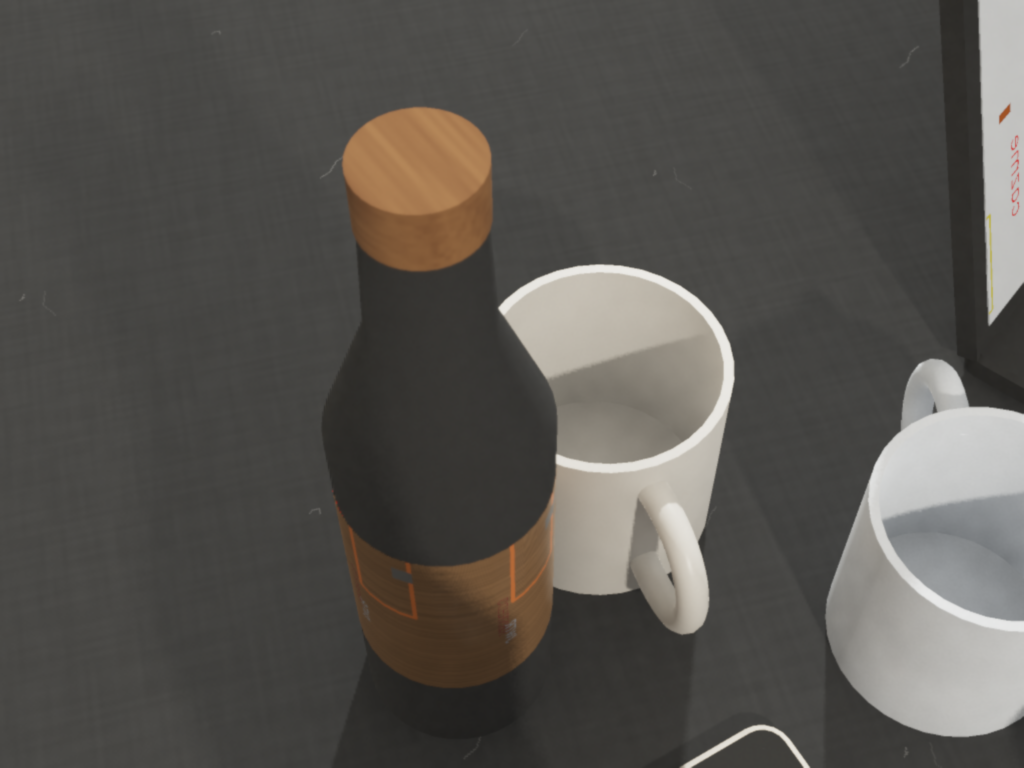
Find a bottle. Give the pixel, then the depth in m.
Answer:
(440,439), 0.337 m

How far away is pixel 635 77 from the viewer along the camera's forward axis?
640 mm

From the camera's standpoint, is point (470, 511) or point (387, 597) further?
point (387, 597)

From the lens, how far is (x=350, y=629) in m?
0.486

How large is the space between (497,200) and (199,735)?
0.249 meters

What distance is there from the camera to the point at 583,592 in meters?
0.492

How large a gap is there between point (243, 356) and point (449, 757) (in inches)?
7.05

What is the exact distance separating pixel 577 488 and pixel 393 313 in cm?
14.3

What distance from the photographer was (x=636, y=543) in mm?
467

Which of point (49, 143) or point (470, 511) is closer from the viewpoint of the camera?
point (470, 511)

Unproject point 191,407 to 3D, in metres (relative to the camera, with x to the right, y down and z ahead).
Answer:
(-0.119, 0.009, 0.539)

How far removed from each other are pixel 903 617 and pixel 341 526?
0.166m

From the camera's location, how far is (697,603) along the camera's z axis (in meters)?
0.432

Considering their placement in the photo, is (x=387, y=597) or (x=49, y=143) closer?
(x=387, y=597)

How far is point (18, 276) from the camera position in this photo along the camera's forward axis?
577 mm

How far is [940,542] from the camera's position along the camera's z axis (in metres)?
0.498

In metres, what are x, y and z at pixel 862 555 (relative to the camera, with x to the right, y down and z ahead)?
(0.105, 0.051, 0.434)

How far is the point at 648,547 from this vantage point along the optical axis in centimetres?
47.2
